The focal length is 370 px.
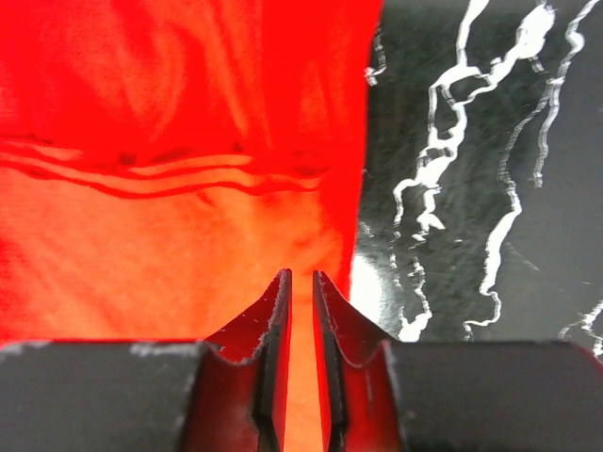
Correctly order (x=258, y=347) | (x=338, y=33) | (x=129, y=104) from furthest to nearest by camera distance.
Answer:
1. (x=129, y=104)
2. (x=338, y=33)
3. (x=258, y=347)

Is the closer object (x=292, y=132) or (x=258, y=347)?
(x=258, y=347)

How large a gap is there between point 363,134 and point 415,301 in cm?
10.0

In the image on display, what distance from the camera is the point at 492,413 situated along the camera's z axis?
30mm

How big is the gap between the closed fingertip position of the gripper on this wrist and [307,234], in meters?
0.048

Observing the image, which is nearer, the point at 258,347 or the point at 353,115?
the point at 258,347

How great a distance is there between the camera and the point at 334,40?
165mm

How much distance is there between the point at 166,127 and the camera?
0.604ft

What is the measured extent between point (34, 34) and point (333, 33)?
0.505 feet

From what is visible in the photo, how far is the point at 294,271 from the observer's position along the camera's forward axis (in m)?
0.200

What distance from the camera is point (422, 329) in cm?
21.7

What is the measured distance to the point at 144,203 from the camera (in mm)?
194

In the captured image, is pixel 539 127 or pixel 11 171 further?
pixel 11 171

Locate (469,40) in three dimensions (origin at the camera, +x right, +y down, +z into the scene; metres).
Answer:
(0.074, -0.086, 0.165)

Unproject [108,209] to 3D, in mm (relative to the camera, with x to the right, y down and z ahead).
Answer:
(-107, -11, 200)

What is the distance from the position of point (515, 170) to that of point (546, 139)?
1.9 cm

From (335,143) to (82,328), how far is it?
197 millimetres

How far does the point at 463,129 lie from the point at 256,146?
0.100 meters

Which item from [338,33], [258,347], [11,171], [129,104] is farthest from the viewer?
[11,171]

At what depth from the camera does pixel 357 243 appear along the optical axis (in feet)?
0.673

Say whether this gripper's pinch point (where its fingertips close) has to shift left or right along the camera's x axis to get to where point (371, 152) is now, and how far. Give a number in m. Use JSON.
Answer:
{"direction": "right", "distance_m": 0.035}

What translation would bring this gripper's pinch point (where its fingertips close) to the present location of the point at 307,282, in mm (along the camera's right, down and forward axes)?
(3, 9, 52)

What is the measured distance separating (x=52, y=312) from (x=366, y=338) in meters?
0.235

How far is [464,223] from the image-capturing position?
193 mm

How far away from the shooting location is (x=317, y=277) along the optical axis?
134 millimetres

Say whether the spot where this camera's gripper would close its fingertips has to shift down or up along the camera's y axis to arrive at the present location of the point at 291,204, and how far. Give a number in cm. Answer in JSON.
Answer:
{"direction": "up", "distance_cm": 3.2}

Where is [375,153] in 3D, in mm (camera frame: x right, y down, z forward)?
(36, -39, 187)
